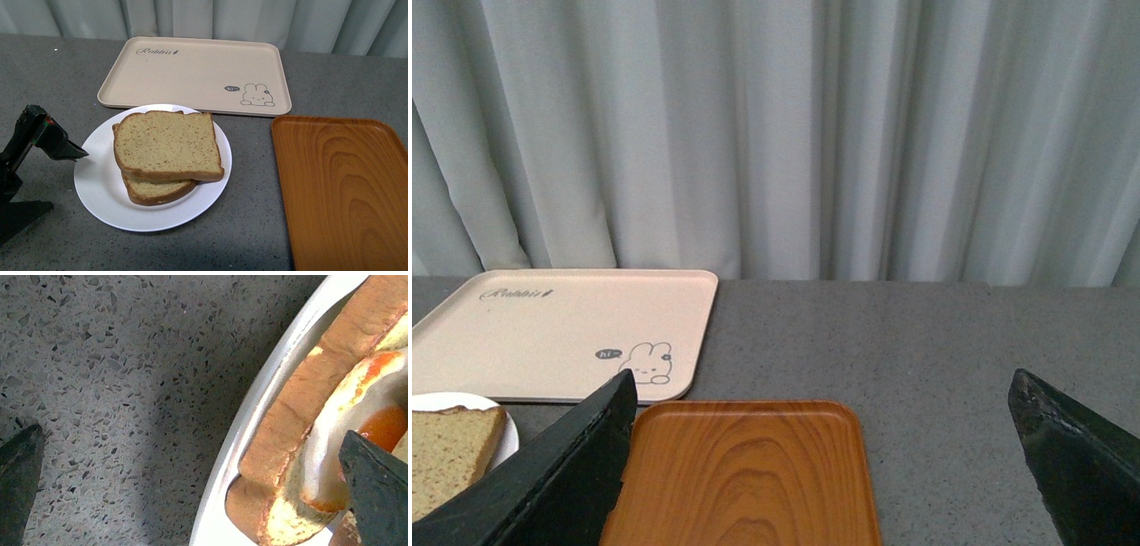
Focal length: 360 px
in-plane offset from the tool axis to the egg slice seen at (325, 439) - 2.1in to the right, 0.9in down
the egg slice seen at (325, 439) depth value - 5.4in
